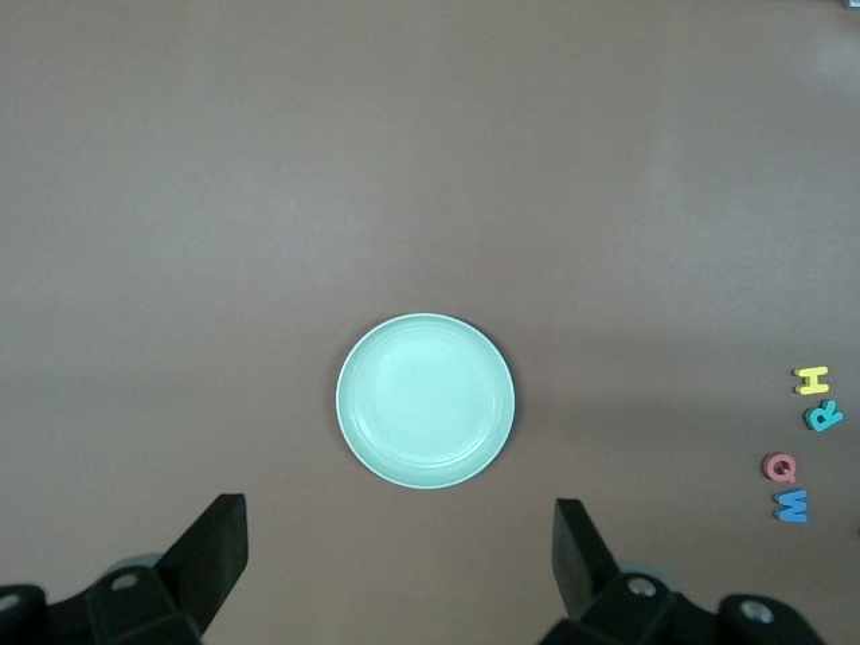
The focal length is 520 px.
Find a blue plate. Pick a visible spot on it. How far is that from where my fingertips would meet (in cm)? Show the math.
Where the fingertips would meet: at (401, 525), depth ≈ 16.4 cm
Blue plate: at (425, 386), depth ≈ 60.1 cm
Forward = object depth − fingertip depth = 60.1 − 16.4 = 43.7 cm
Right of the fingertips ≈ 0.0 cm
Down from the fingertips ≈ 0.5 cm
Total distance = √(forward² + right² + down²) = √(43.7² + 0.0² + 0.5²) = 43.7 cm
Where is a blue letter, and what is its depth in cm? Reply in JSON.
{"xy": [793, 511], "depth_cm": 60.0}
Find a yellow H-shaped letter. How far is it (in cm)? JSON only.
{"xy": [810, 375], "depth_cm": 58.4}
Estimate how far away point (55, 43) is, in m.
0.584
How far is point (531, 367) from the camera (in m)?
0.599
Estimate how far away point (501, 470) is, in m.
0.611
